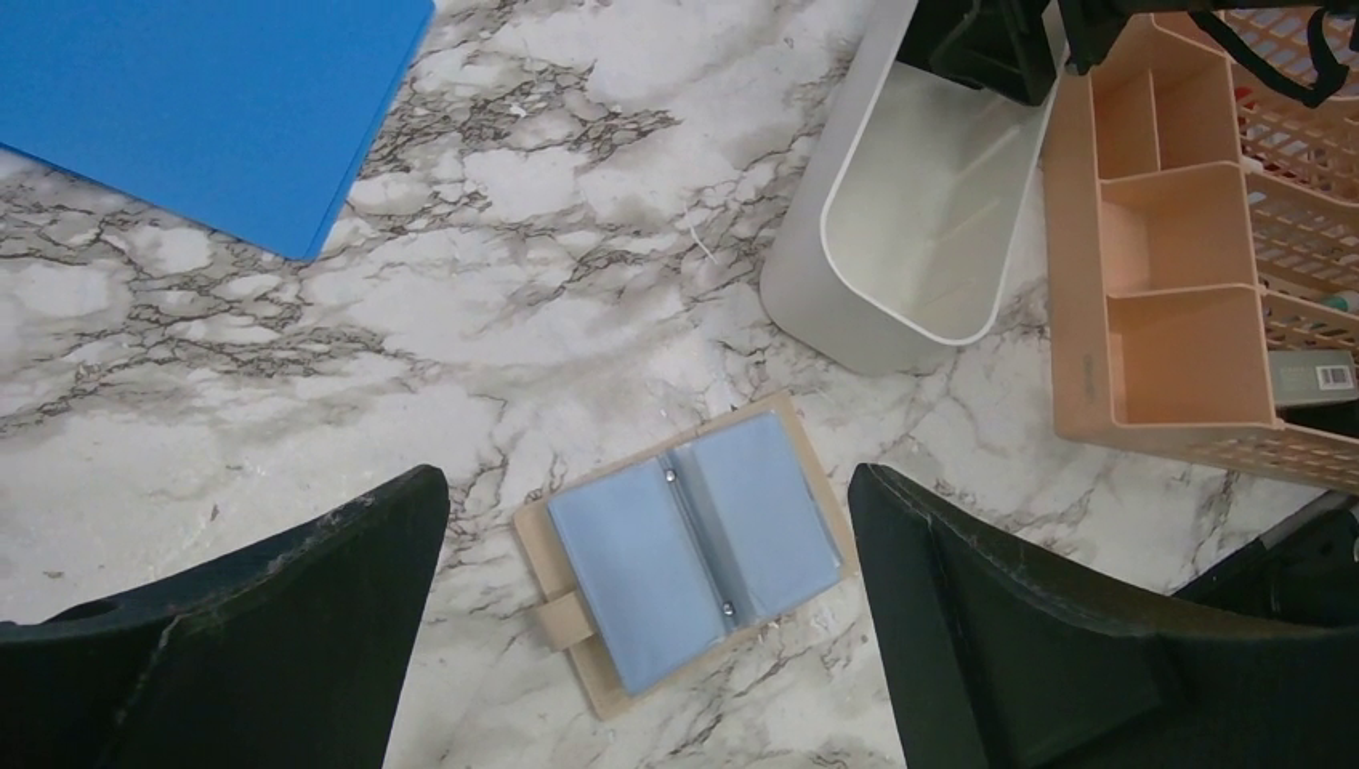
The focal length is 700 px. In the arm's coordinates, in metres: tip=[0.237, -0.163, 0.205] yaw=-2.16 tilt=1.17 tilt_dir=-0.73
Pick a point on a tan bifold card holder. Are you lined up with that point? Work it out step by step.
Tan bifold card holder: pixel (723, 524)
Going straight down, the gripper lands at: (543, 539)
Gap right in the image ~ 0.086 m
Gap up in the image ~ 0.008 m
Image right, in the arm's axes = (cos(yaw), sin(yaw)) = (cos(-2.16), sin(-2.16)) = (-0.556, -0.831)
Image up, in the arm's axes = (-sin(yaw), cos(yaw)) = (0.831, -0.556)
Move = gap right * image right + gap up * image up = 0.086 * (-0.556, -0.831) + 0.008 * (0.831, -0.556) = (-0.041, -0.076) m
Goal = tip + move = (0.237, -0.163) + (-0.041, -0.076) = (0.196, -0.239) m
Distance to move = sqrt((-0.041)**2 + (-0.076)**2) = 0.086 m
Lined up (within 0.02 m)? 0.086 >= 0.02, so no
